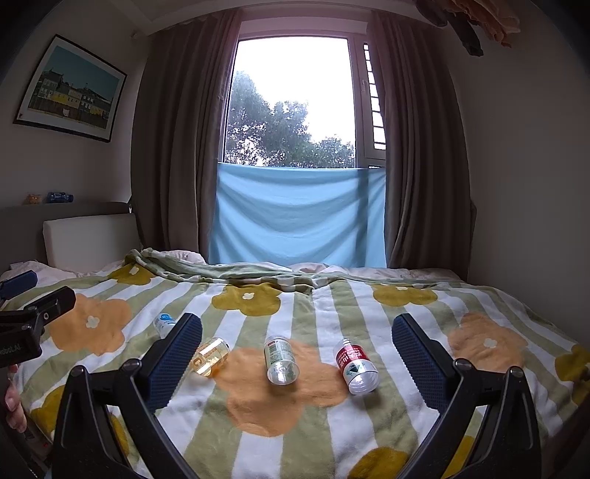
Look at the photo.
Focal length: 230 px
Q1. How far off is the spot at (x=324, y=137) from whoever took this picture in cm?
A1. It's about 131.3 cm away.

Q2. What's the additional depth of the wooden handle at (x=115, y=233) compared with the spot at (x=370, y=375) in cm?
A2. I can't answer that: there isn't a wooden handle in the photo.

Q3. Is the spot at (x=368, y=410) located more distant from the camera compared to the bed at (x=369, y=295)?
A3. no

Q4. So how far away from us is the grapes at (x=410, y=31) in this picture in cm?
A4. The camera can't see the grapes from here.

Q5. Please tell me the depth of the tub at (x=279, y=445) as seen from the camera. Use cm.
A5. I can't see the tub here.

